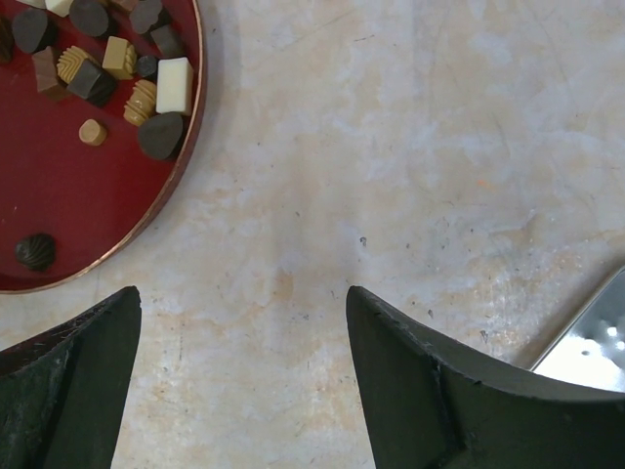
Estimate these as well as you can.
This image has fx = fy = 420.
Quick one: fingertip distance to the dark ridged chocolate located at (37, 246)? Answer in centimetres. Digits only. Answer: 22.4
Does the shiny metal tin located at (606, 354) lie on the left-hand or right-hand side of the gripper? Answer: right
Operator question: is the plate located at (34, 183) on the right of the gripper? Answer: No.
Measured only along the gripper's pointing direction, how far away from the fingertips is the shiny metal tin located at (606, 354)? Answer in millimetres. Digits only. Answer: 12
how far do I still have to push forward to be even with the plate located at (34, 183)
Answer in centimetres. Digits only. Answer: 16.5
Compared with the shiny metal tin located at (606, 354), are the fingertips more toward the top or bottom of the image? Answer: Top.
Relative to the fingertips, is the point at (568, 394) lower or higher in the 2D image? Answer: Lower.
